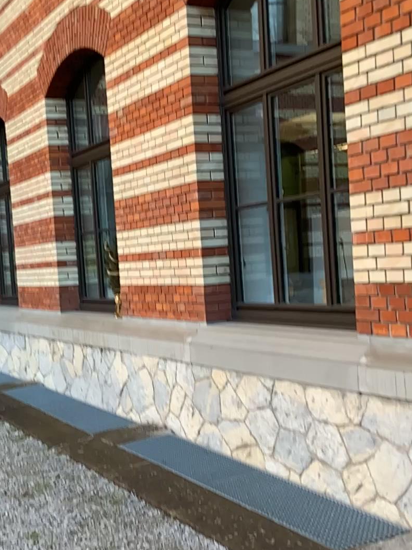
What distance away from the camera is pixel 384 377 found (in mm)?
4510

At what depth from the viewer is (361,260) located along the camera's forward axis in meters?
4.73

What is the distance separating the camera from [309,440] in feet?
16.5

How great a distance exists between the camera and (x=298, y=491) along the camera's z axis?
4.91 metres

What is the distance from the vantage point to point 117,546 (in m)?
4.25

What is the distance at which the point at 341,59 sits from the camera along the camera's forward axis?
15.1 feet

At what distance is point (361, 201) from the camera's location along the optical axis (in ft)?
15.3

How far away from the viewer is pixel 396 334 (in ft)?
14.8
